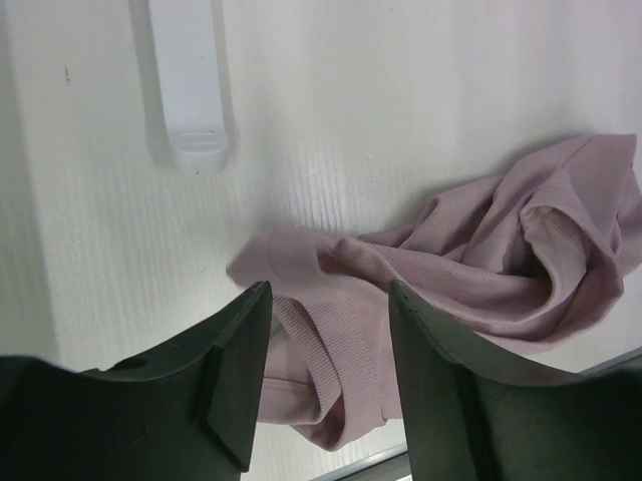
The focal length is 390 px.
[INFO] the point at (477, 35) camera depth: 27.4 cm
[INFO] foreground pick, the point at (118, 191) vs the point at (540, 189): the point at (118, 191)
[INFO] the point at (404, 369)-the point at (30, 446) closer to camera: the point at (30, 446)
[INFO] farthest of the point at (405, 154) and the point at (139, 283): the point at (405, 154)
